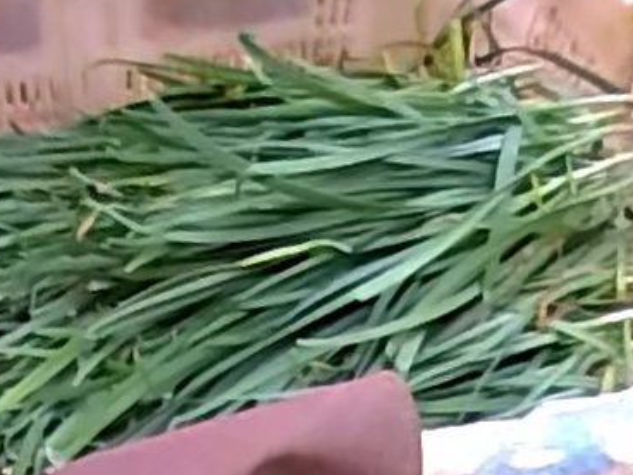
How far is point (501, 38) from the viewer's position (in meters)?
0.88

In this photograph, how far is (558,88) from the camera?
0.78 m

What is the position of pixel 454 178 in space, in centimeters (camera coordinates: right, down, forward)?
(7.9, -3.4, 68.0)

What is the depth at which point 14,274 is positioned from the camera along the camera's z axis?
668 millimetres

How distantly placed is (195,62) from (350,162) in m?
0.21

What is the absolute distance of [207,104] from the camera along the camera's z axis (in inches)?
32.85

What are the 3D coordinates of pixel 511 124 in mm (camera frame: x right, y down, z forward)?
(114, -67, 699)

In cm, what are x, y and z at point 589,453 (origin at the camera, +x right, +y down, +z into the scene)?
(11.0, 8.9, 47.7)

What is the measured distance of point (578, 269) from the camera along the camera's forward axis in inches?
27.36

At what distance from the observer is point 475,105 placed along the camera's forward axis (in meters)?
0.74

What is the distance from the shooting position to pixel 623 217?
719 millimetres

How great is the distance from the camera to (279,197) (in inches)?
25.90

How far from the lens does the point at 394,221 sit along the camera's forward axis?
2.211ft
